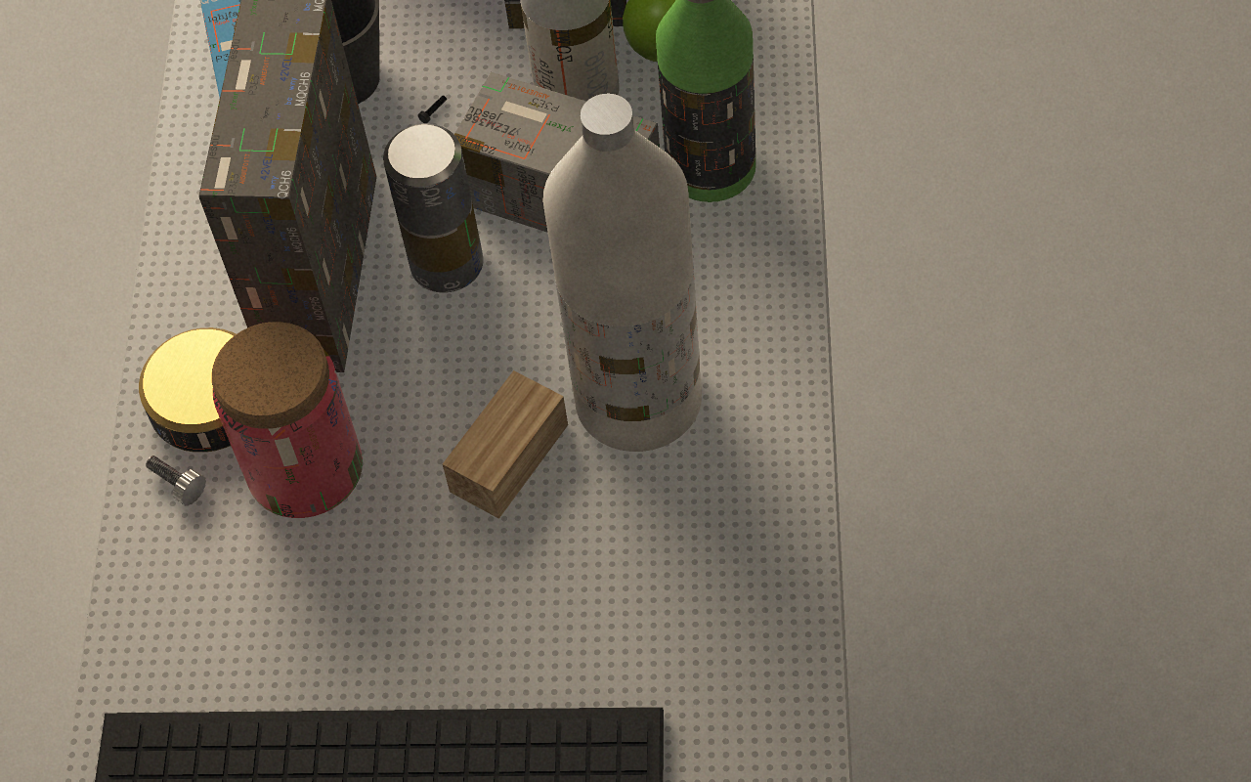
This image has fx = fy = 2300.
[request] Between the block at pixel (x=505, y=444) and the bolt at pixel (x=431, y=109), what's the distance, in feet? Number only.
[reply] 1.1
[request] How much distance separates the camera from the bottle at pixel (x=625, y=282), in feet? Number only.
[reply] 4.6
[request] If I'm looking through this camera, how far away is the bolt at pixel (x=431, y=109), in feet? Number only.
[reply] 5.6
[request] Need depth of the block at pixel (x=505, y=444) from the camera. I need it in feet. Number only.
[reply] 5.0
